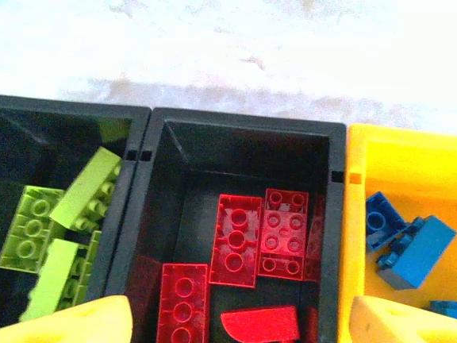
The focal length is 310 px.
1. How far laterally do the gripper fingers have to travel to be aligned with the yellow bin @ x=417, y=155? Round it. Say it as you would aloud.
eleven centimetres to the right
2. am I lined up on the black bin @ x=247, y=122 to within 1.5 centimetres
no
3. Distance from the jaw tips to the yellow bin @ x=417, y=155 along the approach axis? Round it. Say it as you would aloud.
eleven centimetres
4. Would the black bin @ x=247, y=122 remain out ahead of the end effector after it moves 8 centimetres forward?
yes
